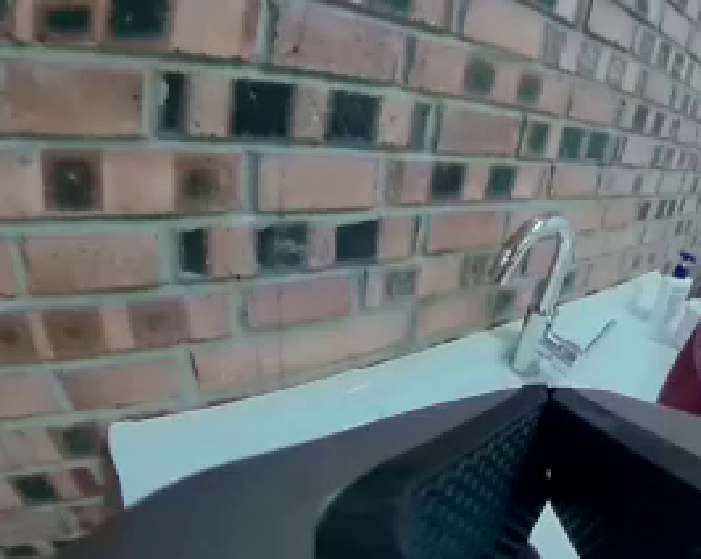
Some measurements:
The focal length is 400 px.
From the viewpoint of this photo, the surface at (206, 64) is 28.5 cm away.
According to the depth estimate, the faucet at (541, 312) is 49.5 cm from the camera.
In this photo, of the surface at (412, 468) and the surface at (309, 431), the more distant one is the surface at (309, 431).
